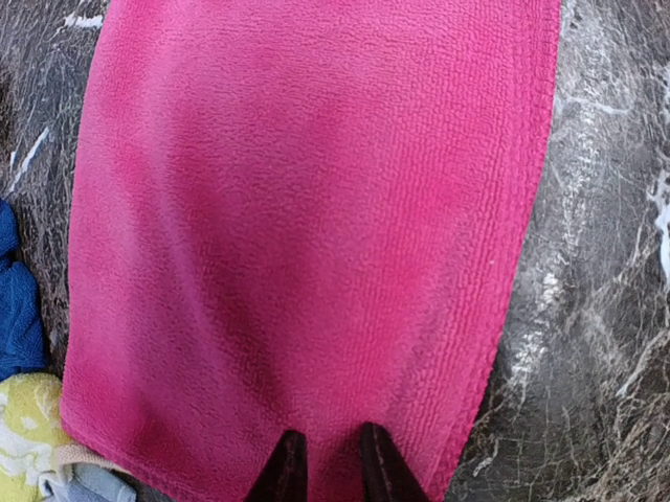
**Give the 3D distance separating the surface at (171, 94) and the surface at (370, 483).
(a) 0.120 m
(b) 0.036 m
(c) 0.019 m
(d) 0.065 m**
a

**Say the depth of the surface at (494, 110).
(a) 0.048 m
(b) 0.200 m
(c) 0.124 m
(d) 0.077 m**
d

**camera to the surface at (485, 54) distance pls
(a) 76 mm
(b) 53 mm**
a

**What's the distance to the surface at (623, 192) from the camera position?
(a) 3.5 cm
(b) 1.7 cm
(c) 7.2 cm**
c

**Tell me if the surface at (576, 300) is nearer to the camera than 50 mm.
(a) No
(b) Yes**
a

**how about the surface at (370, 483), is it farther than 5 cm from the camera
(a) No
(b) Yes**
b

